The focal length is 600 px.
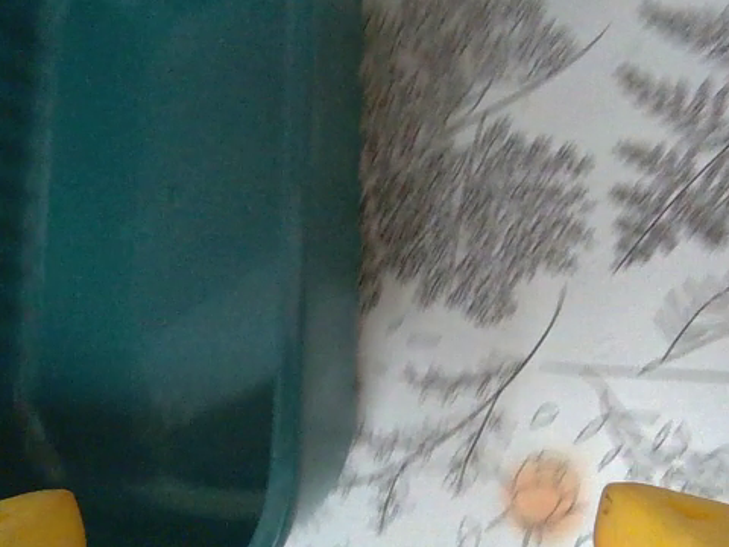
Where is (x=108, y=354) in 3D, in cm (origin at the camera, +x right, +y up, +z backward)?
(-9.4, -3.0, -21.1)

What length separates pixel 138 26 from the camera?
22.1 centimetres

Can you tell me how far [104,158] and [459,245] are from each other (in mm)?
140

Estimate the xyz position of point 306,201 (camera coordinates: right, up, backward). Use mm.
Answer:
(-12, 15, -124)

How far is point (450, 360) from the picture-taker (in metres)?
0.172

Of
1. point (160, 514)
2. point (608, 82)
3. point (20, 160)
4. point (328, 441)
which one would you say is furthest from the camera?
point (20, 160)

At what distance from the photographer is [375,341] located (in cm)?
18.0

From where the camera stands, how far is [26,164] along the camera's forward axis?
0.218m

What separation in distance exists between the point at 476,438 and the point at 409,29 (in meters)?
0.126

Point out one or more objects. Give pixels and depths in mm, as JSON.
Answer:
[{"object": "teal tub", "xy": [146, 277], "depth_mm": 210}]

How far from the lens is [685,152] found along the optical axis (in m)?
0.157

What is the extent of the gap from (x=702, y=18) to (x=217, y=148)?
148 millimetres

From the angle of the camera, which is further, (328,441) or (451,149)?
(451,149)

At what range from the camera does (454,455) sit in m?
0.168

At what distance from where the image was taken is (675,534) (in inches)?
2.96

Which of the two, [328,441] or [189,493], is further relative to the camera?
[189,493]

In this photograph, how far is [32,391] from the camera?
209 mm

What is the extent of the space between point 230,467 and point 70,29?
0.602ft
